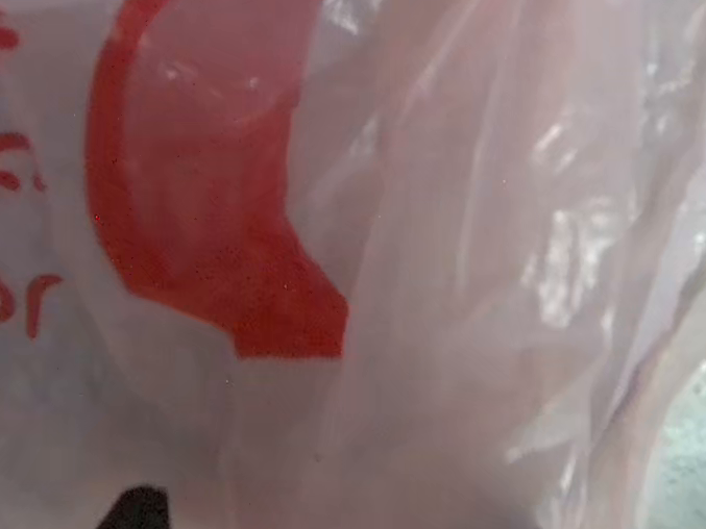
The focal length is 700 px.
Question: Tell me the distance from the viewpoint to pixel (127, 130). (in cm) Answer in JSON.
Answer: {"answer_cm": 9.3}

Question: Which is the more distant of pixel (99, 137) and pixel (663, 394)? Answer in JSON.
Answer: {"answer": "pixel (663, 394)"}

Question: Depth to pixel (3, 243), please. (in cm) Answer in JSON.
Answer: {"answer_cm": 10.0}

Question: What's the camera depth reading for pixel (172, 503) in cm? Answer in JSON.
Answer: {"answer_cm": 11.5}

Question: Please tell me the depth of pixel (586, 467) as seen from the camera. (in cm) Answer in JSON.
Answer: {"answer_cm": 11.9}

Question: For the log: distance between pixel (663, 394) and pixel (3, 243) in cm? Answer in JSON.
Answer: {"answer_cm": 10.3}

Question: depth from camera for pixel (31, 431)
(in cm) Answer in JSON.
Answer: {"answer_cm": 11.1}

